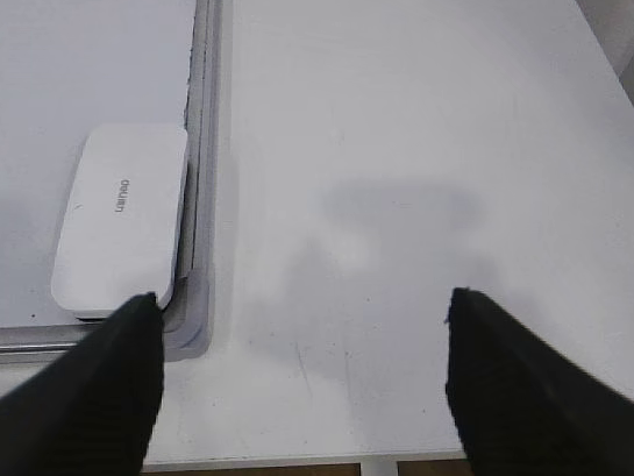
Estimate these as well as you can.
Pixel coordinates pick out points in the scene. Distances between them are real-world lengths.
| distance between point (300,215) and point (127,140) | 123 mm |
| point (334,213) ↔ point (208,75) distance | 154 mm |
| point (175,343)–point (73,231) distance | 90 mm |
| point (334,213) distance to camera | 367 mm |
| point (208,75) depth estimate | 427 mm |
